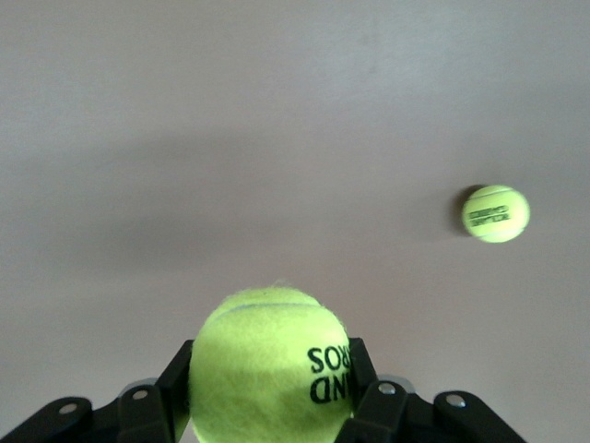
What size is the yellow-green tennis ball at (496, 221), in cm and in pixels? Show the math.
True size ≈ 6.7 cm
Endpoints: (496, 185), (496, 242)
Apparent size = 242 - 185 = 57 px
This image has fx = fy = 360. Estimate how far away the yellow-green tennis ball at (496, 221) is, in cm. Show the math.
Distance from the camera = focal length * true size / apparent size = 360 * 6.7 / 57 = 42.3 cm
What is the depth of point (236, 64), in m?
0.384
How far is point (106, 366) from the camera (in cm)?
48.5
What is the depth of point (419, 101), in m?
0.409
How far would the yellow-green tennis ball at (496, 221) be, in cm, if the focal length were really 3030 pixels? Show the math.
Distance from the camera = focal length * true size / apparent size = 3030 * 6.7 / 57 = 356.2 cm
